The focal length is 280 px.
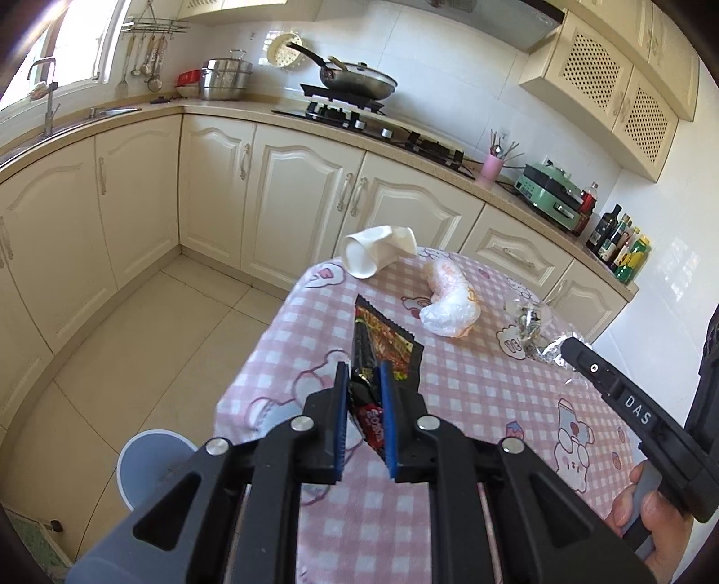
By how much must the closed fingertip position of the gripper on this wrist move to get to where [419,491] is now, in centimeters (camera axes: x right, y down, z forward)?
(4.3, 10.7, 3.6)

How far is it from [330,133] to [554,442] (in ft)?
3.052

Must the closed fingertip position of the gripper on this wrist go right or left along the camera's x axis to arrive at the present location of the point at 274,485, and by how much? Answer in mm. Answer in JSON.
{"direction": "left", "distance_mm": 19}

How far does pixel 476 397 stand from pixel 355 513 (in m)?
0.168

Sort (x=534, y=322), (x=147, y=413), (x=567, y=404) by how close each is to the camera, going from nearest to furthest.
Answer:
(x=534, y=322) → (x=567, y=404) → (x=147, y=413)

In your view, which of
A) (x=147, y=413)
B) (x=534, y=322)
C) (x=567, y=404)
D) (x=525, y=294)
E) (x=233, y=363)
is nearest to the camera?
(x=534, y=322)

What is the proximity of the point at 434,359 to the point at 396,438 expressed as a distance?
218mm

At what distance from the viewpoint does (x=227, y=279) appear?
1.253 m

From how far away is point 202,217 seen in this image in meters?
1.077

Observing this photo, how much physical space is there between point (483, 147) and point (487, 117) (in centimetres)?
16.3

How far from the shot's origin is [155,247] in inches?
40.29

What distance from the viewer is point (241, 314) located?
1.131 m

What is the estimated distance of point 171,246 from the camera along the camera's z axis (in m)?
1.150

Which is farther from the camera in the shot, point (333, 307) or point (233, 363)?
point (233, 363)

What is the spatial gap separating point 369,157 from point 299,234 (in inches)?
15.94

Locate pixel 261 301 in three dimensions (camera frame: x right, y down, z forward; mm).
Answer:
(-464, 5, 1226)

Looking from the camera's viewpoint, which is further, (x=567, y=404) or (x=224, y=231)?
(x=224, y=231)

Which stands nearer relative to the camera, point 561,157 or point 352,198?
point 352,198

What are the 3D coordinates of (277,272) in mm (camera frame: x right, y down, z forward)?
(-368, -119, 1165)

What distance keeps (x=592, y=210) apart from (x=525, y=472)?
1.467 m

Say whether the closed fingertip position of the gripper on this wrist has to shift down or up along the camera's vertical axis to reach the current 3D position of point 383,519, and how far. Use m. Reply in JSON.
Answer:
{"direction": "down", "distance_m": 0.115}

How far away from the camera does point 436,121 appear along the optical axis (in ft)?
3.653

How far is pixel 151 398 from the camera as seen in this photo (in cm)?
71.3

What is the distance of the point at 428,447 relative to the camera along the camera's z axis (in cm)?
6.9

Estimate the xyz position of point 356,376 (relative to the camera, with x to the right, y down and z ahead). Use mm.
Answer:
(-2, 33, 118)

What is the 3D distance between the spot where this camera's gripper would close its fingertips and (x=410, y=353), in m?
0.039

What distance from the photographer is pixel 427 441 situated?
0.229 ft
